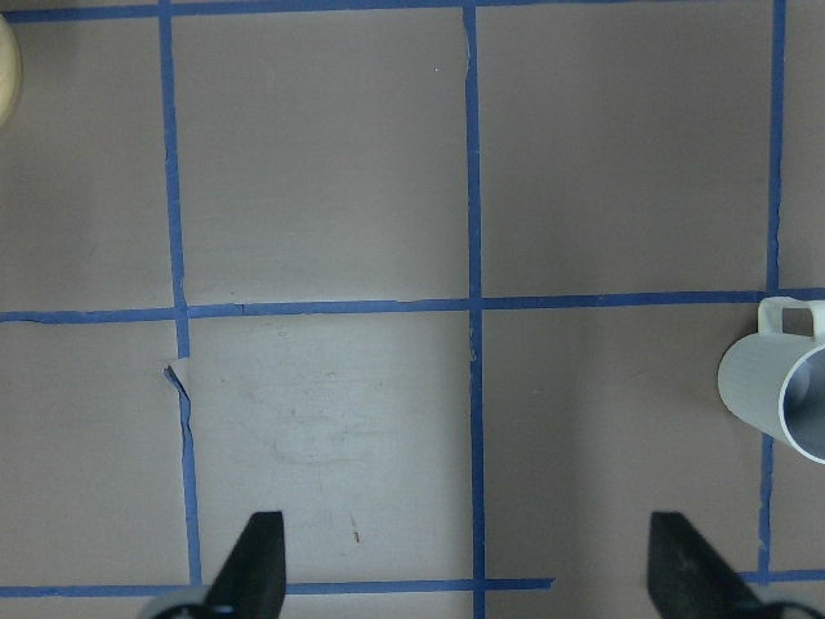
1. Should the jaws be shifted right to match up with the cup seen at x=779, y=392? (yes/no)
Yes
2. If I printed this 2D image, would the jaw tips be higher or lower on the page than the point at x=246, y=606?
Higher
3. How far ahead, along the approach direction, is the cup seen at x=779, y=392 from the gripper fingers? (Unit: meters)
0.235
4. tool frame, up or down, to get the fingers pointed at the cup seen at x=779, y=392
down
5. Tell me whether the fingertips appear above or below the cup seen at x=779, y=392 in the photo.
Below
